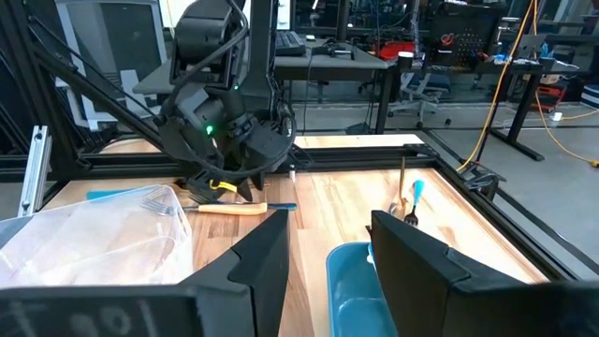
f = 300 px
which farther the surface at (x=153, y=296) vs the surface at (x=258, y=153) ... the surface at (x=258, y=153)
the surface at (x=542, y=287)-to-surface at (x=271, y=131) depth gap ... 38.3 centimetres
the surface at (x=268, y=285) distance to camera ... 7.0 centimetres
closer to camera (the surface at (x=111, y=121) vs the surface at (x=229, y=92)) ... the surface at (x=229, y=92)
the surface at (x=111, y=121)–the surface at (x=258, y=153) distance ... 163.8 centimetres
